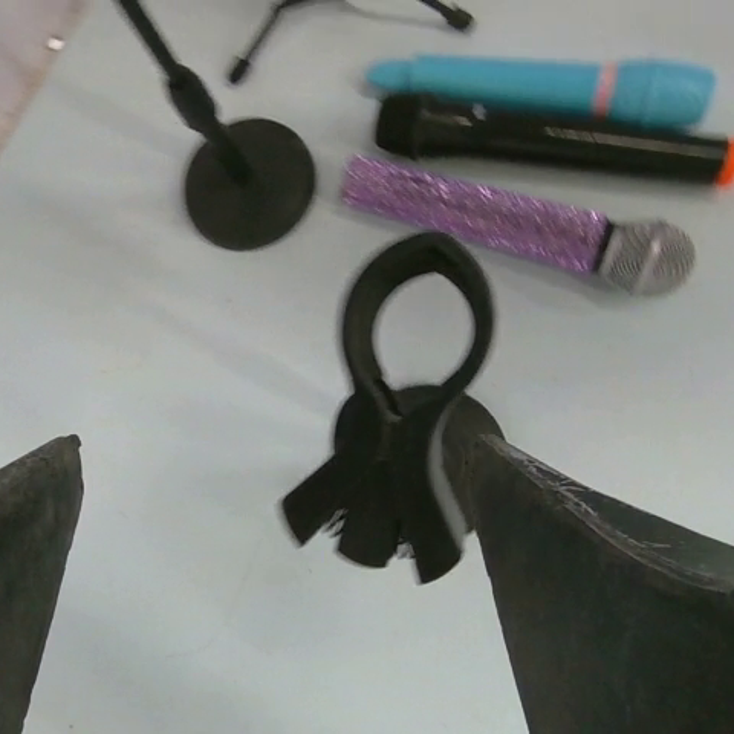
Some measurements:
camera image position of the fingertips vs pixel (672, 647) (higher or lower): higher
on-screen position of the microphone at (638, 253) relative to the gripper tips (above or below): above
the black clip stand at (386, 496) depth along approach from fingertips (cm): 1.1
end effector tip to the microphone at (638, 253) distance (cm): 35.9
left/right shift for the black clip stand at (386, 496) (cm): 3.2 right
